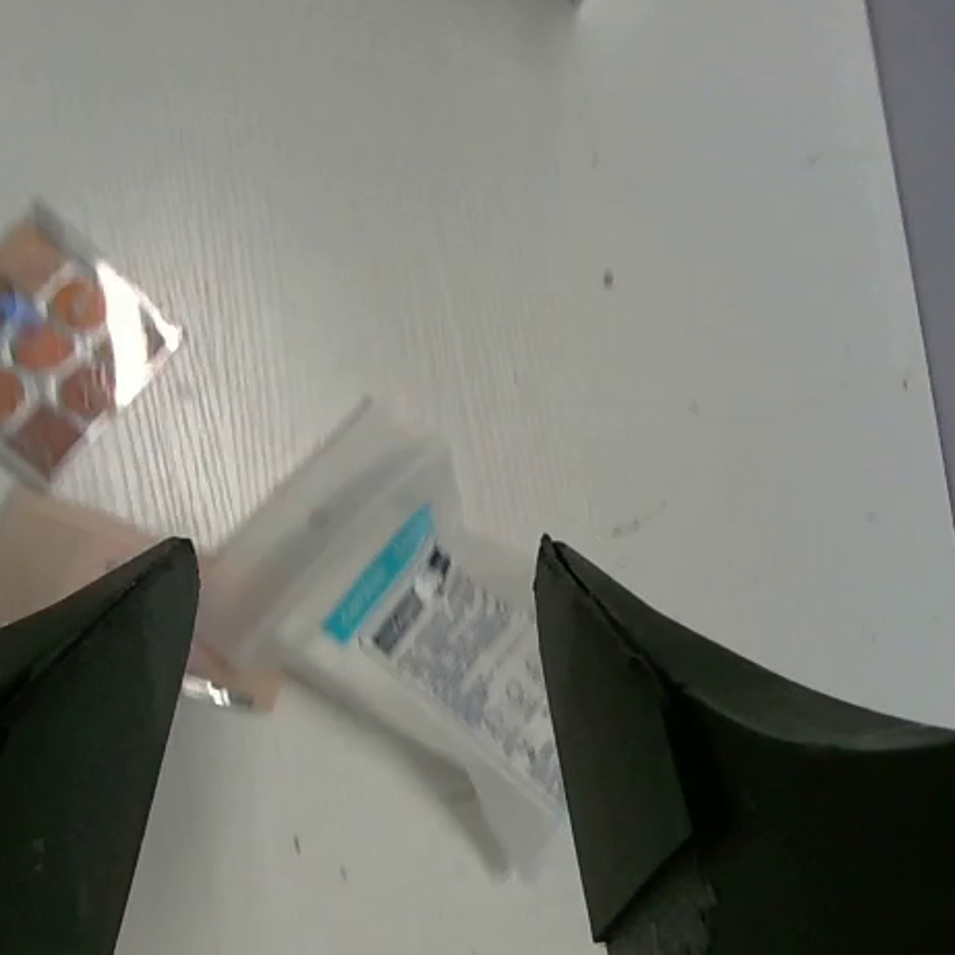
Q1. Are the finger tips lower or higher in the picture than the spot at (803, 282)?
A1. lower

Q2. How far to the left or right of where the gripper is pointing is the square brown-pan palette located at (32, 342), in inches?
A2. left: 4.5 in

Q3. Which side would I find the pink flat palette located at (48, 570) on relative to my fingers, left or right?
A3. left

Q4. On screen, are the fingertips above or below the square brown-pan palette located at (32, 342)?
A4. below

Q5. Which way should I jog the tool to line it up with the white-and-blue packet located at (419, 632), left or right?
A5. right

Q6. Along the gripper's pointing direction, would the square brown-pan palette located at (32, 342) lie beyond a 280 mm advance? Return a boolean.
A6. false

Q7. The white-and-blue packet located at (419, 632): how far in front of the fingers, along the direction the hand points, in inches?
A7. 1.8 in

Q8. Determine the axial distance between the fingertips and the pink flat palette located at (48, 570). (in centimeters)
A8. 5.6 cm

